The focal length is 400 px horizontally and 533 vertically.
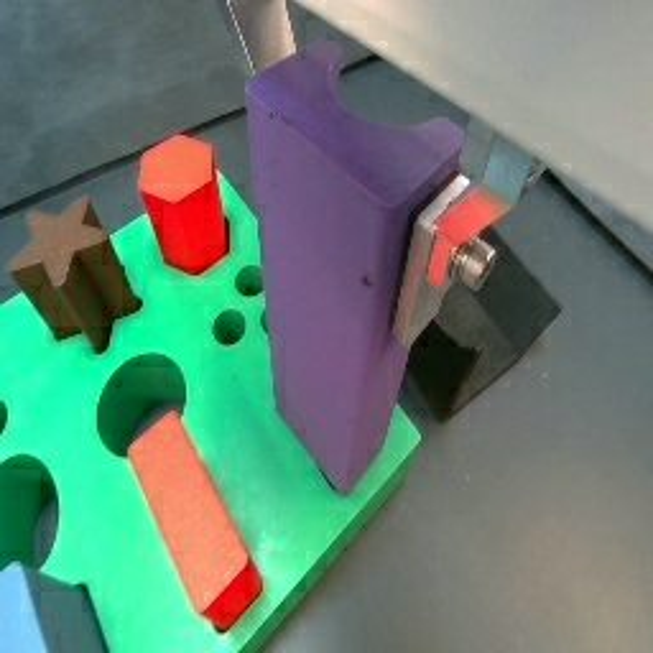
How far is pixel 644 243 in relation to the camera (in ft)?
1.138

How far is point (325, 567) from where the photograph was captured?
0.782ft

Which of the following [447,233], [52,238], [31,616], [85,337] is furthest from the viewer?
[85,337]

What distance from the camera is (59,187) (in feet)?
1.260

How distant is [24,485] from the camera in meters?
0.238

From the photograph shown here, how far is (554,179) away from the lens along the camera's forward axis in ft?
1.303

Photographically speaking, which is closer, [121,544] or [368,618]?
[121,544]

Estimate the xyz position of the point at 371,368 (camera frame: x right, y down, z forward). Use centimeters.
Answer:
(1.9, 1.1, 14.8)

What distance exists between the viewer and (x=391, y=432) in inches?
9.16

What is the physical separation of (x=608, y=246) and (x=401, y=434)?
27.8 centimetres

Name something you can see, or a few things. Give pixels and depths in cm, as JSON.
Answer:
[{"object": "green board", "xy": [281, 524], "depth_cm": 21.0}]

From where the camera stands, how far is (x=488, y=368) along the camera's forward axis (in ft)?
0.991

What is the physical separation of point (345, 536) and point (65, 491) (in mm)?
156

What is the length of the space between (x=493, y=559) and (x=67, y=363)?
0.284 m

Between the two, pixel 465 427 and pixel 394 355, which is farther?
pixel 465 427

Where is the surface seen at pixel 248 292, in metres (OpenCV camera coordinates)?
(-0.054, -0.021, 0.307)

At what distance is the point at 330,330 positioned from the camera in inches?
5.85

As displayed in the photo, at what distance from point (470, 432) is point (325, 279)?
0.197 meters
